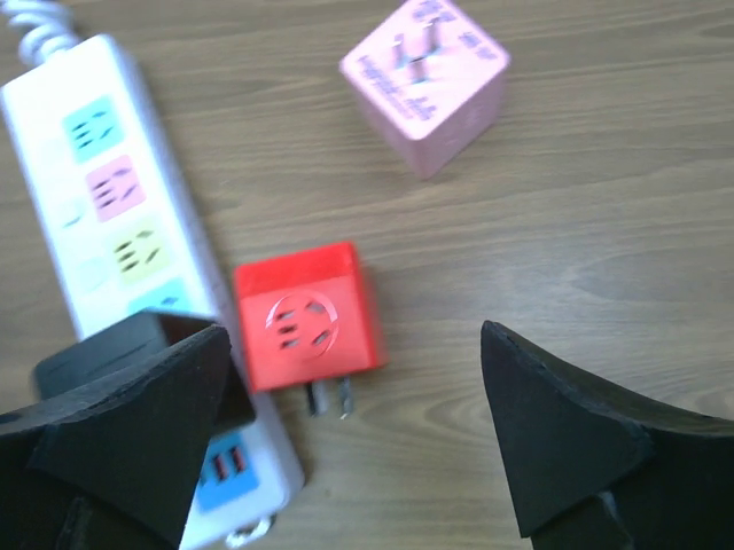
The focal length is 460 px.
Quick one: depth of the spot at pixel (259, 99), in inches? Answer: 11.4 inches or so.
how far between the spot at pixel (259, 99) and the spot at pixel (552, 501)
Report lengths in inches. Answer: Somewhere around 10.9 inches.
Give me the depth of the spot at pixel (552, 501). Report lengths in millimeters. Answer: Roughly 93 millimeters from the viewpoint.
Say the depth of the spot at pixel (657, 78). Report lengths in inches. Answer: Close to 10.3 inches.
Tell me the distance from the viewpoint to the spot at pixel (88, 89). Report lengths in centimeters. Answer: The spot at pixel (88, 89) sits about 27.1 centimeters away.
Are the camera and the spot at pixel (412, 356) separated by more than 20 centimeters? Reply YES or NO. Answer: YES
